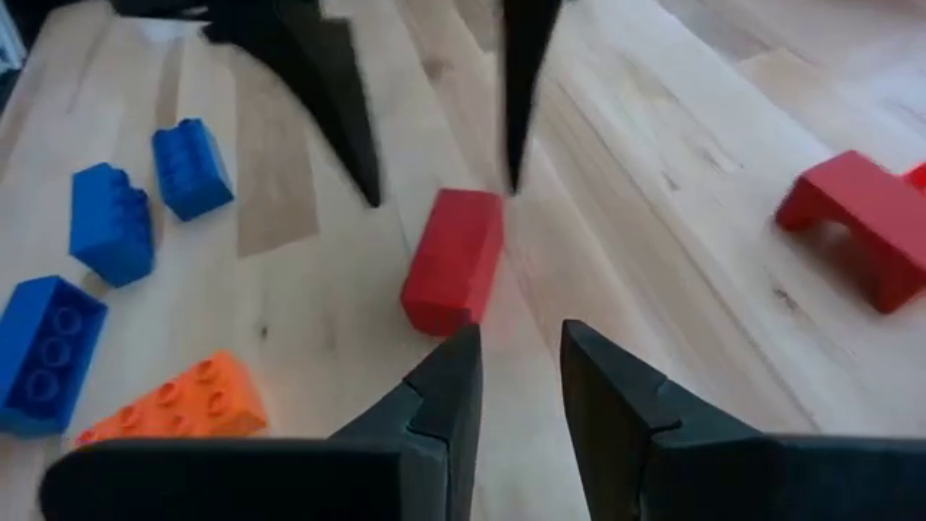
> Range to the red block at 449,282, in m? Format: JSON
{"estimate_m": 0.189}
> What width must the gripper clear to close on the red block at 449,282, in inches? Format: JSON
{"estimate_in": 1.4}
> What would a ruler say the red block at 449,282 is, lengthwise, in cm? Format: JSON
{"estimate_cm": 6.7}
